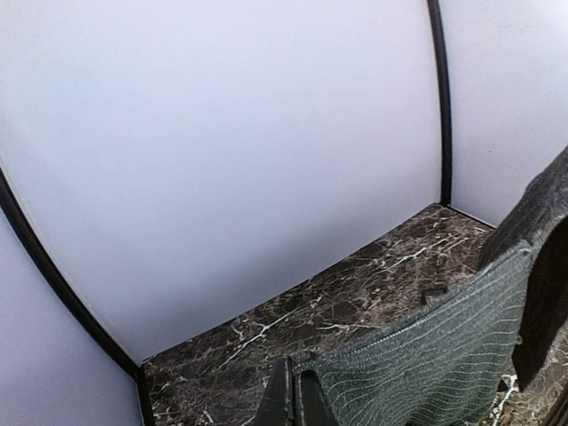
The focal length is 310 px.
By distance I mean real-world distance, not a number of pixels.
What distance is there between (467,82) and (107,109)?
97.2 centimetres

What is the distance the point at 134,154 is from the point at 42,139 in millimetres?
200

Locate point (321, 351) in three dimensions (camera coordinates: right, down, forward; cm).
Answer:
(9.6, 32.4, 64.6)

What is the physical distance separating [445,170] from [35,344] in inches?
49.24

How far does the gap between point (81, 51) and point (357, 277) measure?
33.66 inches

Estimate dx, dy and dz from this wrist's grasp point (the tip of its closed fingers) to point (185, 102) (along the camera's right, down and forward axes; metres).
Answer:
(-0.191, -0.269, 0.468)

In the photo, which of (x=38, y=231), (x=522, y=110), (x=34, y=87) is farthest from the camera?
(x=522, y=110)

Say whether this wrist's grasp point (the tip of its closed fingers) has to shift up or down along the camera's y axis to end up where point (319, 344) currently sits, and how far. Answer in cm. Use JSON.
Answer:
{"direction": "down", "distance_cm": 26.0}

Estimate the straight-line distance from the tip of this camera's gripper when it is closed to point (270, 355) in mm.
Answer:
646

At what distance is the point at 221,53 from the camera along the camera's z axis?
0.552 metres

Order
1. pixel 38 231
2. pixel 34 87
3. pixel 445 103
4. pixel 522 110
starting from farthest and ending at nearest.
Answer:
pixel 445 103
pixel 522 110
pixel 38 231
pixel 34 87

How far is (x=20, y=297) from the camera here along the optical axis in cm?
39.6

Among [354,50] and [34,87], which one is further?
[354,50]

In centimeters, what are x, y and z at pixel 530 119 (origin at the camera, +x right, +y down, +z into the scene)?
(69.4, -25.4, 61.9)

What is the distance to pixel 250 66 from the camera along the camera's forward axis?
589mm

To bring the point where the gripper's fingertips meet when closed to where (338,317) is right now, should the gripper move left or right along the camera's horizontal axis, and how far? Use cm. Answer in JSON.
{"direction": "right", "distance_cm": 14.4}

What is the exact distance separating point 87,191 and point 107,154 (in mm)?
87

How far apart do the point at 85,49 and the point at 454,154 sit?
110.9 centimetres

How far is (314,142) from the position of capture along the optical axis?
726 millimetres

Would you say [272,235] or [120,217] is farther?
[272,235]

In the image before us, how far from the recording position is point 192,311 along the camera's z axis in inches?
29.52

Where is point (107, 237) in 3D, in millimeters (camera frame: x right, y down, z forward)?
(-371, 57, 584)

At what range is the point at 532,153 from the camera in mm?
655

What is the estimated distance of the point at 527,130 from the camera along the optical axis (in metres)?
0.641

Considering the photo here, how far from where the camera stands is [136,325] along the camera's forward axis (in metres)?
0.689

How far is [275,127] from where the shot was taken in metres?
0.668

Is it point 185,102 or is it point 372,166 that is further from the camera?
point 372,166
